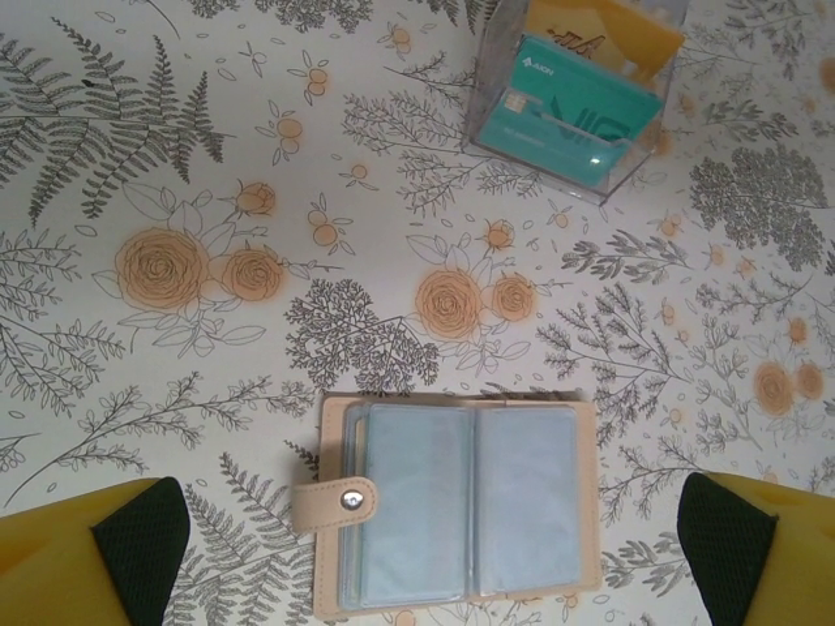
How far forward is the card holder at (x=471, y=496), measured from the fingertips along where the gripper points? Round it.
13 cm.
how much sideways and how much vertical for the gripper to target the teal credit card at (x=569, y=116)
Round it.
8 cm to the right, 5 cm up.
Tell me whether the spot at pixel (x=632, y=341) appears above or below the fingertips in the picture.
Above.
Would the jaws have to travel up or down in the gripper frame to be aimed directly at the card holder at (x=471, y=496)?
Down.
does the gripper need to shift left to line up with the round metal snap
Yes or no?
Yes.
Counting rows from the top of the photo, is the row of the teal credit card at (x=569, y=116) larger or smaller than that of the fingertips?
Smaller.
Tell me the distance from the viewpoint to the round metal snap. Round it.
23 cm.
